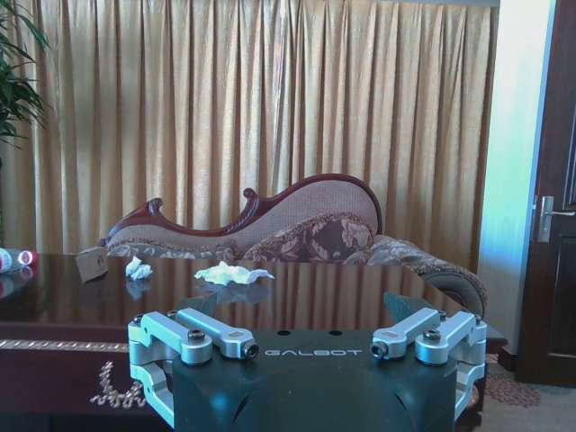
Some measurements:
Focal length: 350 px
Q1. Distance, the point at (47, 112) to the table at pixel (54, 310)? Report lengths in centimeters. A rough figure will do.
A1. Roughly 255 cm.

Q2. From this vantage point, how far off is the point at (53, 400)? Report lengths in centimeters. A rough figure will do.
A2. Roughly 55 cm.

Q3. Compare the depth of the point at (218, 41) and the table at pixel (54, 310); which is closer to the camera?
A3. The table at pixel (54, 310).

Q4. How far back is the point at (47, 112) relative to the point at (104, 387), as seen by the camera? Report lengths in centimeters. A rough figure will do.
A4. Roughly 199 cm.

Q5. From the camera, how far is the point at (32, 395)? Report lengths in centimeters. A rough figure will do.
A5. Roughly 55 cm.

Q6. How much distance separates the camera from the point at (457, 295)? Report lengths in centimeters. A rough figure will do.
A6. Roughly 130 cm.

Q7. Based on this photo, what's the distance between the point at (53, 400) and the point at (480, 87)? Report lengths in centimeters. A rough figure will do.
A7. Roughly 305 cm.

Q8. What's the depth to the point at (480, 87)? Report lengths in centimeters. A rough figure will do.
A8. Roughly 263 cm.

